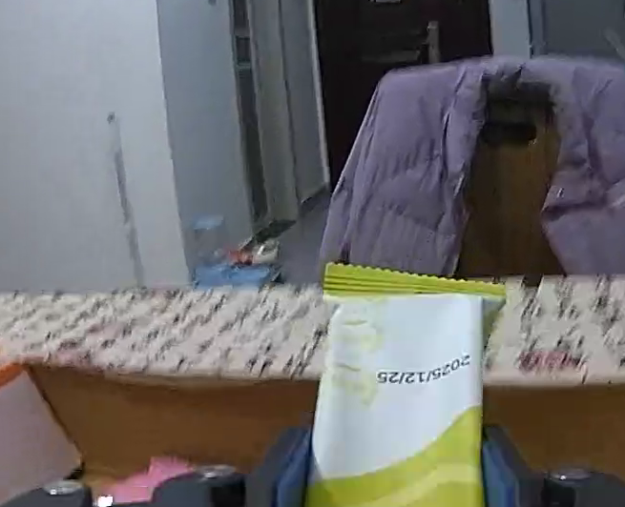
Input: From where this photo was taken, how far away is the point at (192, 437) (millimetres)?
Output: ~338 millimetres.
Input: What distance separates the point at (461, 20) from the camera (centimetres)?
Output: ~440.0 centimetres.
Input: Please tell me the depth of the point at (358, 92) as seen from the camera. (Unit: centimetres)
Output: ~466.9 centimetres.
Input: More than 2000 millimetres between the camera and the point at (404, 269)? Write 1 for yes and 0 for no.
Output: 0
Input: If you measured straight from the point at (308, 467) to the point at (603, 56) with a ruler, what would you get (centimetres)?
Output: ~296.7 centimetres.
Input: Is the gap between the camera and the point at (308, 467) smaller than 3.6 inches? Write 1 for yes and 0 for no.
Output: 0
